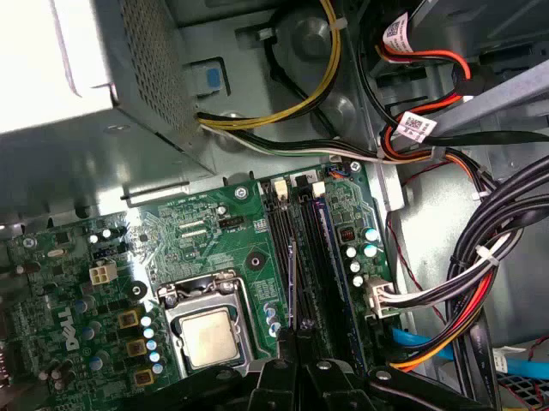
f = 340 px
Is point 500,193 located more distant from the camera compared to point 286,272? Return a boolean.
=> False
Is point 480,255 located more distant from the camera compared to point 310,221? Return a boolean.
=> False
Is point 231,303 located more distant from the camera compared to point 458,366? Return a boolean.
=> True
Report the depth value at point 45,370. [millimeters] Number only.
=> 204
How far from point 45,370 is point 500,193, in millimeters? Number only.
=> 274
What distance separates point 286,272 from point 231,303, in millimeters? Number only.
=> 39
